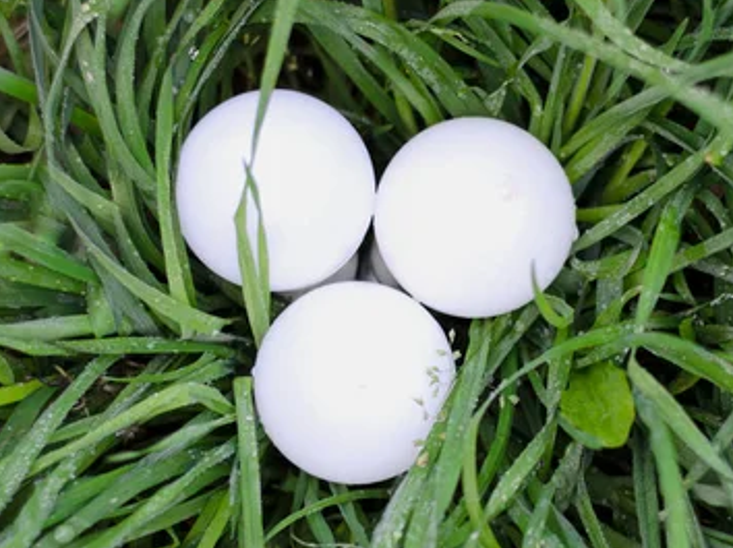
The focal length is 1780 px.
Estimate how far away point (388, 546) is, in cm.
47.5
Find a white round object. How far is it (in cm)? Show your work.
Location: (353, 381)
Edge pixels: (303, 468), (400, 292)
Size in pixels = √((400 - 303)² + (468 - 292)²) = 201 px
Physical size ≈ 5.5 cm
Distance = focal length × physical size / size in pixels = 1780 × 5.5 / 201 = 48.7 cm
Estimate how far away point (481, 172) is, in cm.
48.7
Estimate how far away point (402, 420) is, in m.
0.490
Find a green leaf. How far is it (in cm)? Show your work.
Location: (599, 406)
Edge pixels: (595, 362), (601, 447)
Size in pixels = √((601 - 595)² + (447 - 362)²) = 85 px
Physical size ≈ 2.4 cm
Distance = focal length × physical size / size in pixels = 1780 × 2.4 / 85 = 50.3 cm
